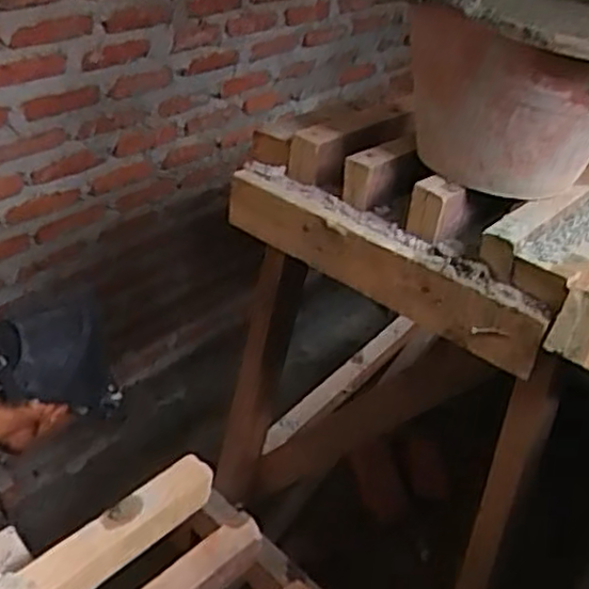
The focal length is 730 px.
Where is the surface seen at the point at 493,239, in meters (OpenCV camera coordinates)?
(0.175, -0.048, 0.633)

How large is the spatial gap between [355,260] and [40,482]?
1618mm

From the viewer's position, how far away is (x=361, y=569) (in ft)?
6.967

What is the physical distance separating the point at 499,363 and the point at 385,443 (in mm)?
1555

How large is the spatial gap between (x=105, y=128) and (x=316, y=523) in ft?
4.340

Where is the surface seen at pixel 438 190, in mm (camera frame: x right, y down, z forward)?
(136, -98, 682)

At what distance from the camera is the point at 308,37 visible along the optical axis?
2052mm

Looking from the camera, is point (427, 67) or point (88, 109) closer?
point (427, 67)

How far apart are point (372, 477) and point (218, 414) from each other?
0.526 meters

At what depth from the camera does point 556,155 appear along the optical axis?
63.8cm

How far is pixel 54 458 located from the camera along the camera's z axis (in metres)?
2.047

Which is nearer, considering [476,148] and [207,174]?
[476,148]

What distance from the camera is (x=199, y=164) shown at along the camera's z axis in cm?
196.5

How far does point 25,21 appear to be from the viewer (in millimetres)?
1413

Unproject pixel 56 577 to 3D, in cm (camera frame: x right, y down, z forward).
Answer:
(-22.1, 26.2, 70.0)

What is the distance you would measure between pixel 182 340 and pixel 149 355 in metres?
0.117

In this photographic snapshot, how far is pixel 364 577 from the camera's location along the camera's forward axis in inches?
82.88

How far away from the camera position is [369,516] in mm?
2160

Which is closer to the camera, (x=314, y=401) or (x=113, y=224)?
(x=314, y=401)

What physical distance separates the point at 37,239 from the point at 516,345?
4.391ft

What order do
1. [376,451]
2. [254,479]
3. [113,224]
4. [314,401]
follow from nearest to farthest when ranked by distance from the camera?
[254,479] → [314,401] → [113,224] → [376,451]

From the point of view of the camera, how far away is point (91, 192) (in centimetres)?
174.8

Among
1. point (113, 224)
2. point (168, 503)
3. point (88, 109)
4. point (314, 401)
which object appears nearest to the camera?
point (168, 503)
